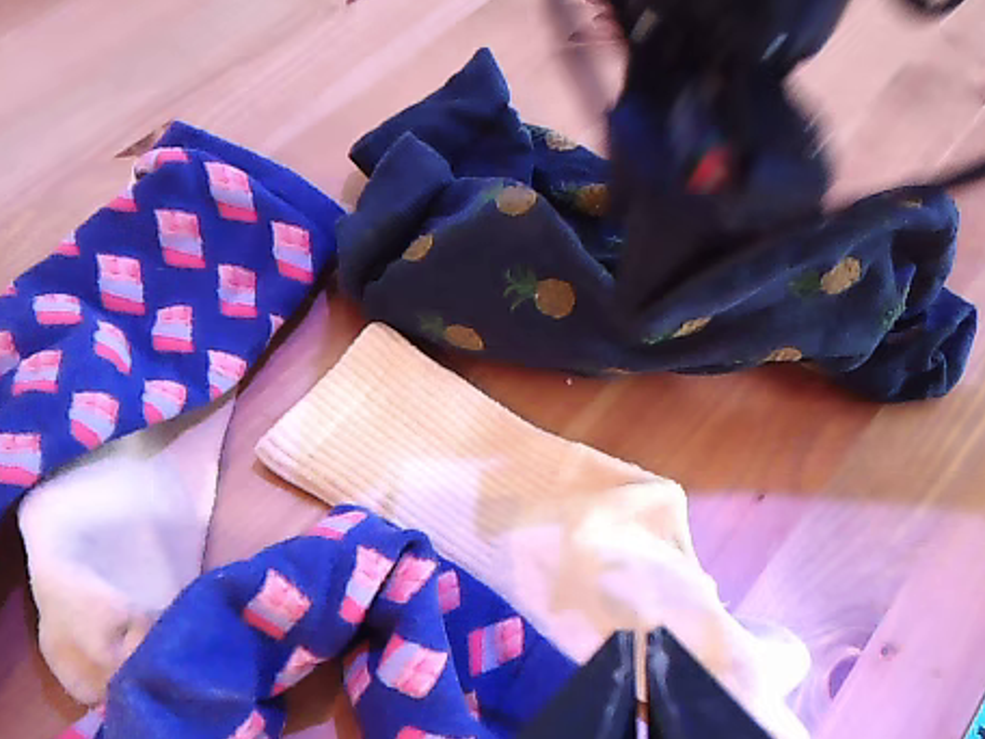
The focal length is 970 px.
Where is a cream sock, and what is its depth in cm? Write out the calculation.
Location: (573, 532)
Endpoints: (306, 397), (807, 670)
Size in pixels = sqrt((807 - 306)**2 + (670 - 397)**2) = 571 px
True size ~ 20.6 cm
Depth = focal length * true size / size in pixels = 970 * 20.6 / 571 = 35.0 cm
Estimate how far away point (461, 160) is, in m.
0.409
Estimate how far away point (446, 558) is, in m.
0.347
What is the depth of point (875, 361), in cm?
38.9
